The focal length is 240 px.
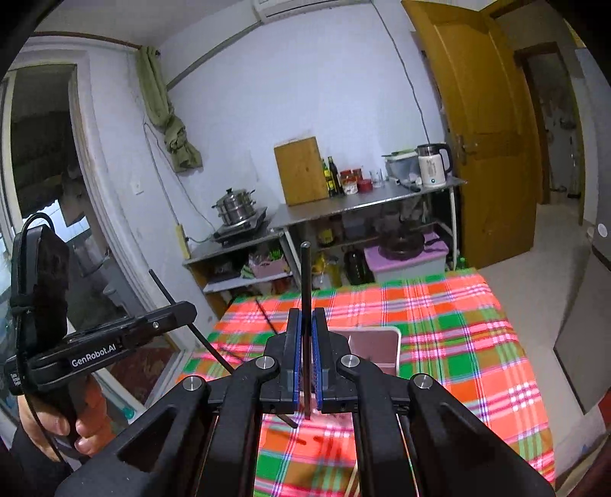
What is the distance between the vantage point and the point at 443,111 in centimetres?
108.1

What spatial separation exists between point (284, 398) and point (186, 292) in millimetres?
1610

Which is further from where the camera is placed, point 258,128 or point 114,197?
point 258,128

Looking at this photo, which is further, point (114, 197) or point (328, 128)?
point (328, 128)

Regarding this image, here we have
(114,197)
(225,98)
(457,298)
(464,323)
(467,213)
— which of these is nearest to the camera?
(464,323)

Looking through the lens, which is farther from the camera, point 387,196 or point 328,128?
point 328,128

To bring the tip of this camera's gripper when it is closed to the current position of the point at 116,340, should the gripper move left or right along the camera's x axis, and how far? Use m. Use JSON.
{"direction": "left", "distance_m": 0.107}

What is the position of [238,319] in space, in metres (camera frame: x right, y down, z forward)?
(-0.193, 0.186, 0.667)

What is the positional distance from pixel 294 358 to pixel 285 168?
1.654 meters

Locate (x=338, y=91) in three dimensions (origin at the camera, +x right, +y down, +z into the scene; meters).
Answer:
(0.239, -1.148, 1.327)

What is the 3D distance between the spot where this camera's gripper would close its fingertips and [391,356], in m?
0.227

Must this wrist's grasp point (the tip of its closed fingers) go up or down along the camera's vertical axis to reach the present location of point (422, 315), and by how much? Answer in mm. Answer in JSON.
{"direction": "down", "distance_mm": 91}

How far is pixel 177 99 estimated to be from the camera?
1.373 m

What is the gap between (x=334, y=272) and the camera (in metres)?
1.780

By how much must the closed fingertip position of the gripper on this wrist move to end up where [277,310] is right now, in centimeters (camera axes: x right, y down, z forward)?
(-7.5, 11.5, 52.2)

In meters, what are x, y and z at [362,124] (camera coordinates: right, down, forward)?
(0.406, -0.915, 1.415)

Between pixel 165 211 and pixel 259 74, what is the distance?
1186 millimetres

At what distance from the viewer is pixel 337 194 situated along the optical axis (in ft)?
5.156

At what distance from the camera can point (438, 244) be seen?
1.322 metres

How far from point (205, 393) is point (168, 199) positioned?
1637 millimetres

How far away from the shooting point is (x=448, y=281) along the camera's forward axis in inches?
20.34

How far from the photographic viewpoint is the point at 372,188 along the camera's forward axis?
1.479 meters

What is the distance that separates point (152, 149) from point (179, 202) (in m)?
0.445

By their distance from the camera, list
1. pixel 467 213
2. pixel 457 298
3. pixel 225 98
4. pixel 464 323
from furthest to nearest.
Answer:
pixel 225 98, pixel 467 213, pixel 457 298, pixel 464 323

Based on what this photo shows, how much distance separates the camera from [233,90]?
1.369m

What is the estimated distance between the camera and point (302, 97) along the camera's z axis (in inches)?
54.25

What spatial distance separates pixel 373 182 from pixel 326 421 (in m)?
1.510
